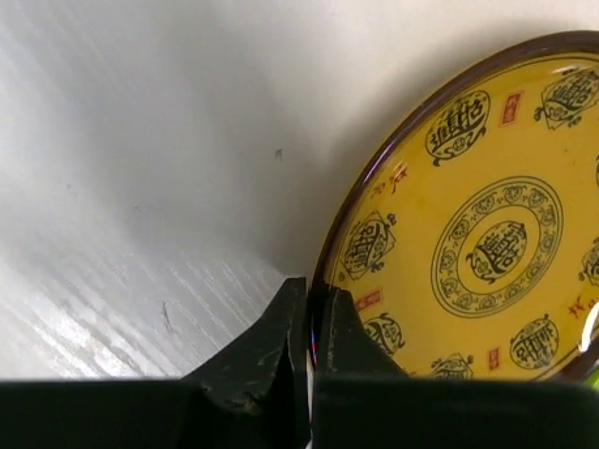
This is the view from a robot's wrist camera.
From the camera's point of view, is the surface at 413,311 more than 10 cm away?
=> yes
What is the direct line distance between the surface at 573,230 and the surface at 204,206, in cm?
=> 12.6 cm
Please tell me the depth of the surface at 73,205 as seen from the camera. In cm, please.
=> 12.7 cm
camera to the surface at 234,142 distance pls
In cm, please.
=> 13.2 cm
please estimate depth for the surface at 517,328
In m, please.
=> 0.182 m
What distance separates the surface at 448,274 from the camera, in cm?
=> 16.5 cm
